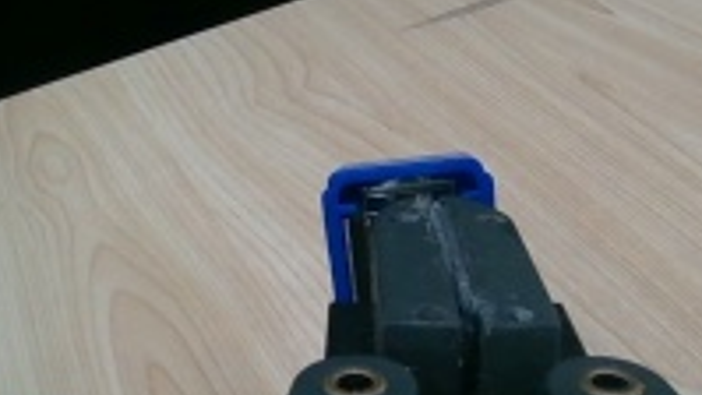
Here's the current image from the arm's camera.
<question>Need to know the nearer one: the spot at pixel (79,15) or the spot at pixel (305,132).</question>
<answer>spot at pixel (305,132)</answer>
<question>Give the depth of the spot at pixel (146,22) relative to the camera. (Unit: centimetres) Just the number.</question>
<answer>72.9</answer>
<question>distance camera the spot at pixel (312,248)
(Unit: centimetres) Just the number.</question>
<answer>28.3</answer>
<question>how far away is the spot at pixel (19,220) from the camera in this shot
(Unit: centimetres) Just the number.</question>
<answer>31.7</answer>
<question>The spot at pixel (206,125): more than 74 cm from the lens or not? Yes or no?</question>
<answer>No.</answer>
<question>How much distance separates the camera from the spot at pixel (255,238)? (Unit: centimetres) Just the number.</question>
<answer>29.1</answer>
